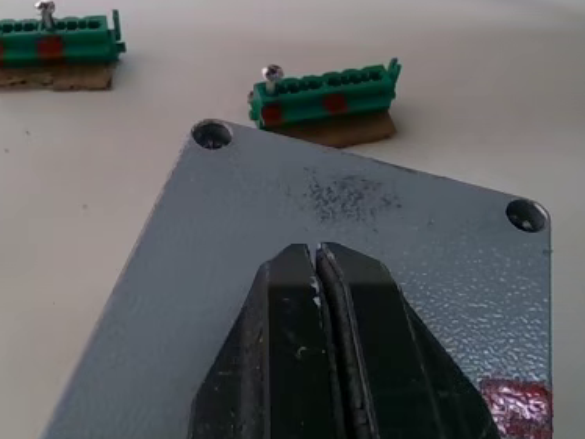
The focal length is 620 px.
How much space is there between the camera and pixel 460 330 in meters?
0.105

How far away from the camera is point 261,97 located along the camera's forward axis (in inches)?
7.45

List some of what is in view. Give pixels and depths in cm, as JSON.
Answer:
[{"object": "lid", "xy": [222, 299], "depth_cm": 10.3}]

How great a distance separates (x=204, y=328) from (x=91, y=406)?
0.021m

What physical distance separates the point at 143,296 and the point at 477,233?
0.062 m

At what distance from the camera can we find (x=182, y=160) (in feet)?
0.393

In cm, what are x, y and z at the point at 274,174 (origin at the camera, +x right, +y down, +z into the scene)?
(-0.4, -0.9, 12.0)

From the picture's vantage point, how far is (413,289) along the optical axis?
0.109 metres

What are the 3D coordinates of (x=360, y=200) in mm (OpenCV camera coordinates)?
(13, -4, 119)

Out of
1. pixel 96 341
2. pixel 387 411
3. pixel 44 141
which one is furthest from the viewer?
pixel 44 141

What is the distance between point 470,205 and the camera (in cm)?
12.0

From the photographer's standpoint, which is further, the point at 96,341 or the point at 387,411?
the point at 96,341

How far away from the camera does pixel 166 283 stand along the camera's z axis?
104 millimetres

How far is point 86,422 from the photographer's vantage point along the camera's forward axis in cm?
8.9

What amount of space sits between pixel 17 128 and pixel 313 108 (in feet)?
0.313

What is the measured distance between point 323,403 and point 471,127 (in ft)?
0.568

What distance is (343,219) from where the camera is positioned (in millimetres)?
116

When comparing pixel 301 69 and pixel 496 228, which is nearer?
pixel 496 228
